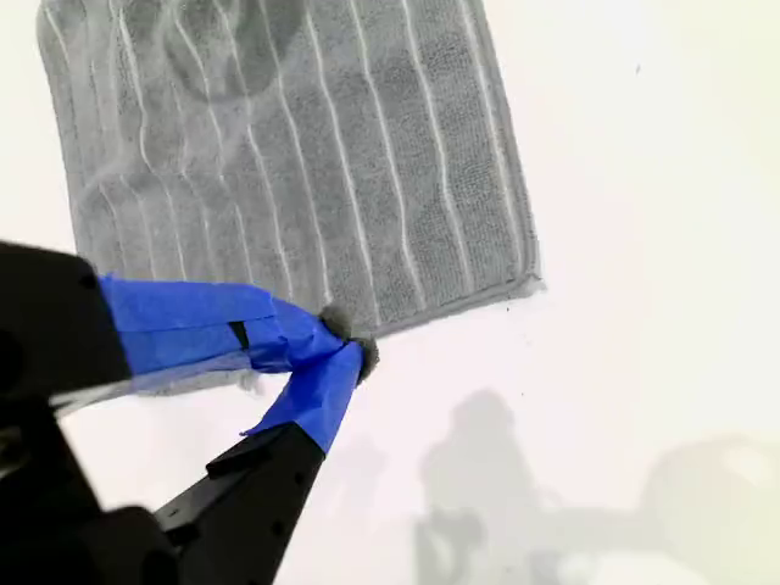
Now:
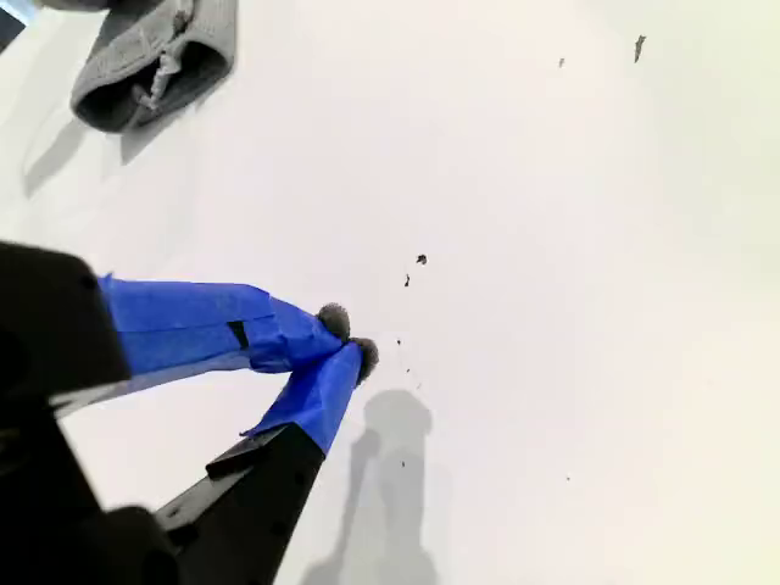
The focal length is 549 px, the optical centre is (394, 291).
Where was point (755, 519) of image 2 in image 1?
[755, 439]
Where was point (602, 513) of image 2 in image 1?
[660, 432]
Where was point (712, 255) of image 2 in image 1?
[749, 265]
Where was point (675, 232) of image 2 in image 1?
[725, 243]
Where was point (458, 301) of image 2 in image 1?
[552, 281]
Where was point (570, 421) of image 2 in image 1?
[640, 374]
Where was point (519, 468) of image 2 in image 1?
[603, 403]
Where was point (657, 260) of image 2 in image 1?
[709, 264]
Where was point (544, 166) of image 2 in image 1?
[621, 170]
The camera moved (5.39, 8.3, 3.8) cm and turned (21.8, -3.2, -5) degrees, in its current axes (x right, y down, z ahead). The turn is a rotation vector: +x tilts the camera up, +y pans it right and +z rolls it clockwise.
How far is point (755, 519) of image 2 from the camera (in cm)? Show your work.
In image 1: (755, 439)
Lens distortion: small
Corrected for the turn = (755, 439) rotated by (-21.8, 3.2, 5) degrees = (862, 763)
Disparity in y = 763 - 519 = 244 px
Pixels from centre = 763 - 291 = 472 px
Depth = (focal length × move down - pixels from centre × move ahead) / disparity = (549 × 8.3 - 472 × 3.8) / 244 = (4556.7 - 1793.6) / 244 = 2763.1 / 244 = 11.3 cm
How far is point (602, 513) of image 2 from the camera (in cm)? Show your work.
In image 1: (660, 432)
Lens distortion: small
Corrected for the turn = (660, 432) rotated by (-21.8, 3.2, 5) degrees = (735, 736)
Disparity in y = 736 - 513 = 223 px
Pixels from centre = 736 - 291 = 445 px
Depth = (focal length × move down - pixels from centre × move ahead) / disparity = (549 × 8.3 - 445 × 3.8) / 223 = (4556.7 - 1691) / 223 = 2865.7 / 223 = 12.9 cm
